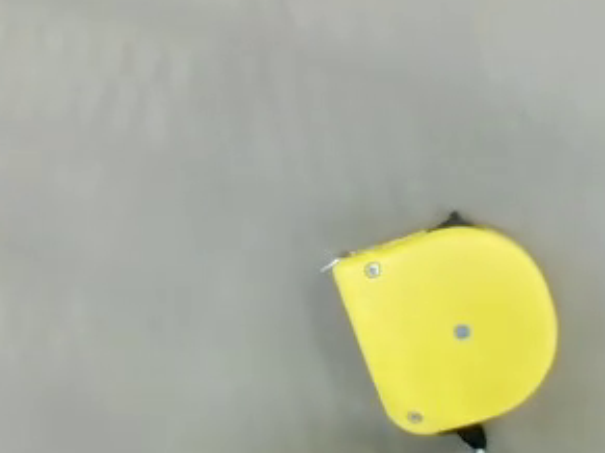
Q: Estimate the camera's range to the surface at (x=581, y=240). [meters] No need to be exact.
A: 0.22 meters
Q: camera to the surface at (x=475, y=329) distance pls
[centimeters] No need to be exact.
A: 21 centimeters
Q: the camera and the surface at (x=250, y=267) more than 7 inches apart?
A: Yes
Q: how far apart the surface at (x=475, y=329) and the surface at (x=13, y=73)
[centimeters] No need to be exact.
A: 18 centimeters
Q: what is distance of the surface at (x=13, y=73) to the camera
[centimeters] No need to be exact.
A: 25 centimeters
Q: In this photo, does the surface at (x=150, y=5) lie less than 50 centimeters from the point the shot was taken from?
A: Yes
